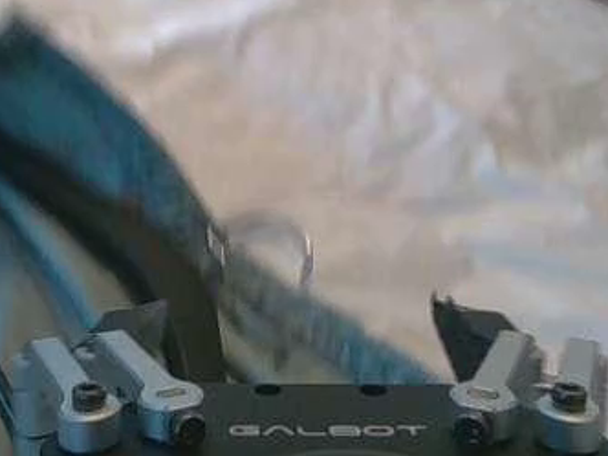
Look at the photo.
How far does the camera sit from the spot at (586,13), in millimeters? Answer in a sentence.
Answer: The range from the camera to the spot at (586,13) is 1251 millimeters.
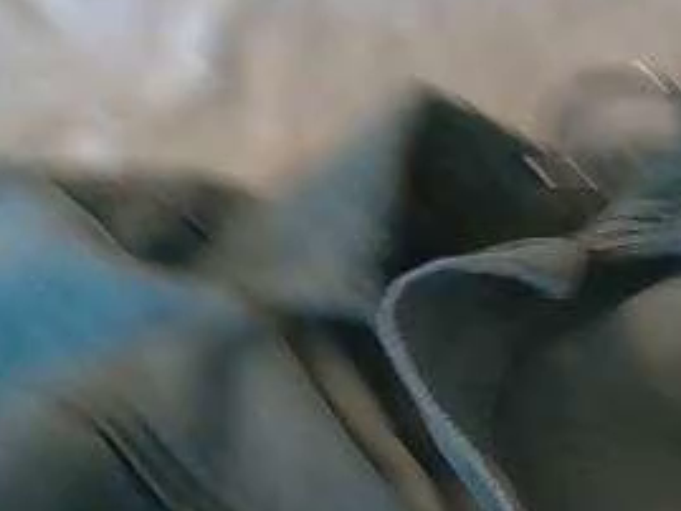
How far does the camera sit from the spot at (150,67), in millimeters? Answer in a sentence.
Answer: The range from the camera to the spot at (150,67) is 551 millimeters.
